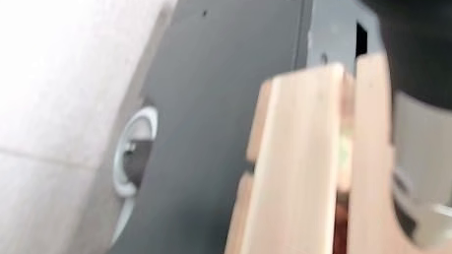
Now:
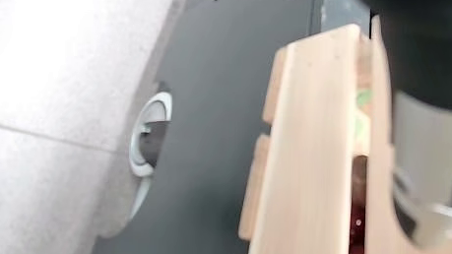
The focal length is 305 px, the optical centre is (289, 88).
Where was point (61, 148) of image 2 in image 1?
[42, 167]
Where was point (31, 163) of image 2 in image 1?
[9, 183]
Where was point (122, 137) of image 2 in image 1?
[106, 153]
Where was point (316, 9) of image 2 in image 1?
[304, 33]
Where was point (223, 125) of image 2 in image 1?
[209, 148]
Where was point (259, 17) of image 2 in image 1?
[247, 36]
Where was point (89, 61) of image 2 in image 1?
[72, 75]
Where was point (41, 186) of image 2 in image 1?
[20, 207]
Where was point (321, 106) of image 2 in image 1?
[307, 150]
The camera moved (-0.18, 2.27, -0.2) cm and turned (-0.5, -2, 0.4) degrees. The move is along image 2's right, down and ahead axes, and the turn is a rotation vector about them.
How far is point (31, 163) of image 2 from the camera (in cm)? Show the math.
In image 1: (9, 183)
Lens distortion: small
With the camera's turn undone = (9, 183) rotated by (0.5, 2, -0.4) degrees = (29, 179)
Shift in y = 179 - 163 = 16 px
Pixels from centre = 179 - 88 = 91 px
Depth = (focal length · move down - pixels from centre · move ahead) / shift = (305 · 2.27 - 91 · (-0.2)) / 16 = (692.35 - (-18.2)) / 16 = 710.55 / 16 = 44.4 cm
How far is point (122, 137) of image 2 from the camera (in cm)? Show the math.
In image 1: (106, 153)
Lens distortion: small
With the camera's turn undone = (106, 153) rotated by (0.5, 2, -0.4) degrees = (121, 150)
Shift in y = 150 - 137 = 13 px
Pixels from centre = 150 - 88 = 62 px
Depth = (focal length · move down - pixels from centre · move ahead) / shift = (305 · 2.27 - 62 · (-0.2)) / 13 = (692.35 - (-12.4)) / 13 = 704.75 / 13 = 54.2 cm
